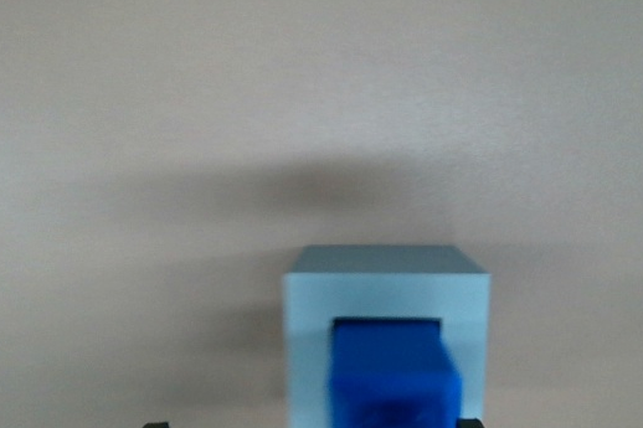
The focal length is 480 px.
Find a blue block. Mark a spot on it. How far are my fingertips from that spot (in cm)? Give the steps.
Where the fingertips would meet: pixel (318, 416), depth ≈ 15.5 cm
Blue block: pixel (392, 417), depth ≈ 17.0 cm
Forward = object depth − fingertip depth = 17.0 − 15.5 = 1.5 cm
Right of the fingertips ≈ 2.6 cm
Down from the fingertips ≈ 0.5 cm
Straight-line distance = √(forward² + right² + down²) = √(1.5² + 2.6² + 0.5²) = 3.0 cm
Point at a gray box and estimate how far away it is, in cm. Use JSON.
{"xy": [382, 279], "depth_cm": 21.5}
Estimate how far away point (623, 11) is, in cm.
26.9
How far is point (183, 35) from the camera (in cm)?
27.5
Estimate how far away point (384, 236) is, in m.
0.292
